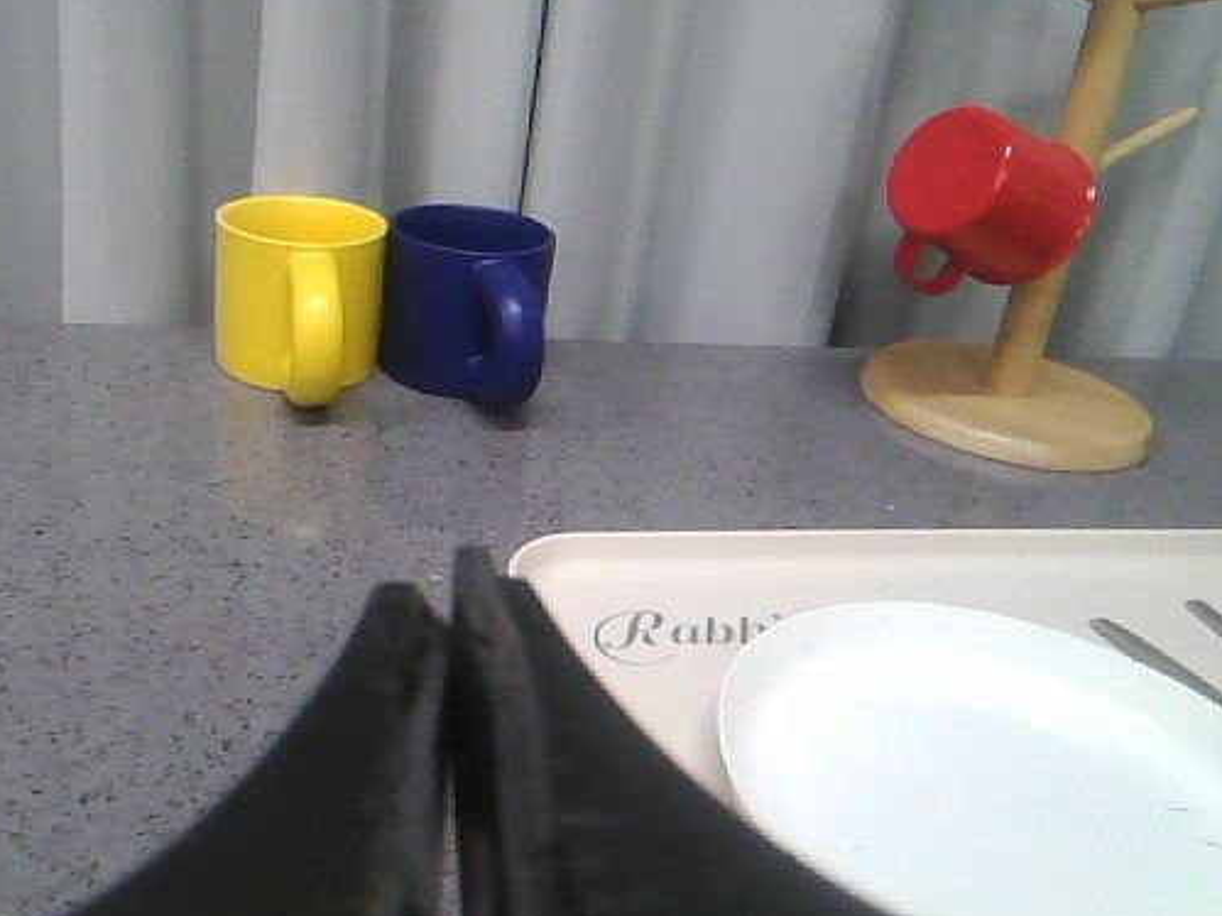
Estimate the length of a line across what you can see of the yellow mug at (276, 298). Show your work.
Real size ≈ 8.3 cm
Opposite edges: (216, 295), (380, 305)
Size in pixels = √((380 - 216)² + (305 - 295)²) = 164 px
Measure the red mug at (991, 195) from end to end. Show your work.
Real size ≈ 8.4 cm
Opposite edges: (983, 109), (1000, 282)
Size in pixels = √((1000 - 983)² + (282 - 109)²) = 174 px
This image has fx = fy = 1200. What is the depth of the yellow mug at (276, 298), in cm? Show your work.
Depth = focal length × real size / size in pixels = 1200 × 8.3 / 164 = 60.7 cm
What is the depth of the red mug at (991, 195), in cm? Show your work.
Depth = focal length × real size / size in pixels = 1200 × 8.4 / 174 = 57.9 cm
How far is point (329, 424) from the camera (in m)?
0.583
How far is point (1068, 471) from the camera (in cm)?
60.9
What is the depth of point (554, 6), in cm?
64.1
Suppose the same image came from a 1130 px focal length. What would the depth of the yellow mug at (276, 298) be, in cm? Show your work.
Depth = focal length × real size / size in pixels = 1130 × 8.3 / 164 = 57.2 cm
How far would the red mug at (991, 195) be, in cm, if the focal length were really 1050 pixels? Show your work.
Depth = focal length × real size / size in pixels = 1050 × 8.4 / 174 = 50.7 cm
